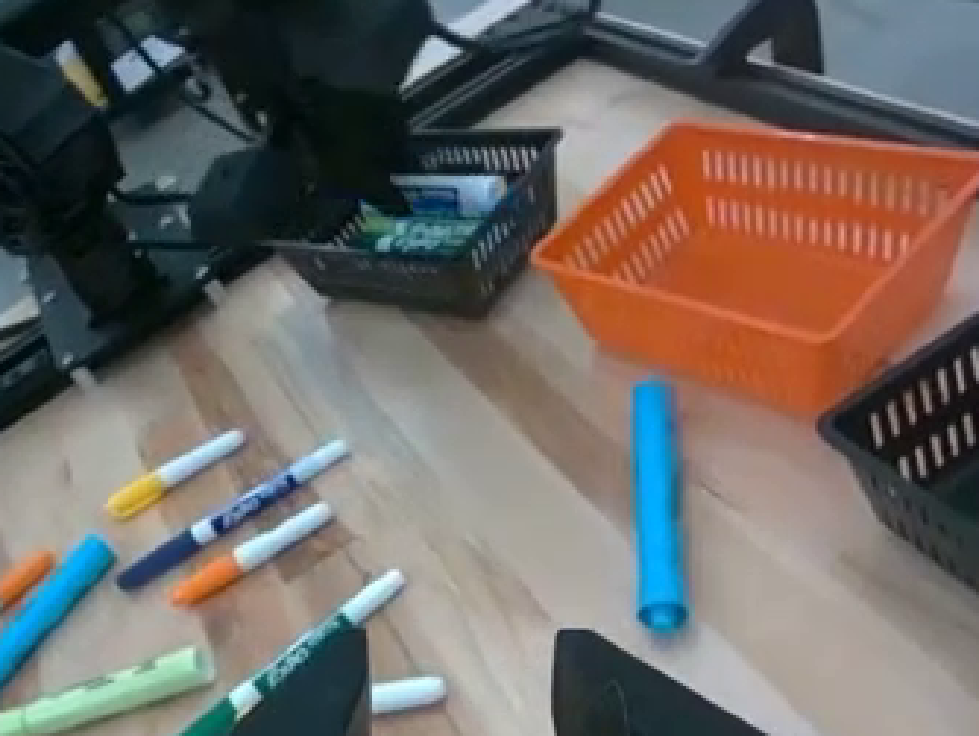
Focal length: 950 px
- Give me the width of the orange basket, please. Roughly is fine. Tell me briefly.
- My estimate is 6 inches.
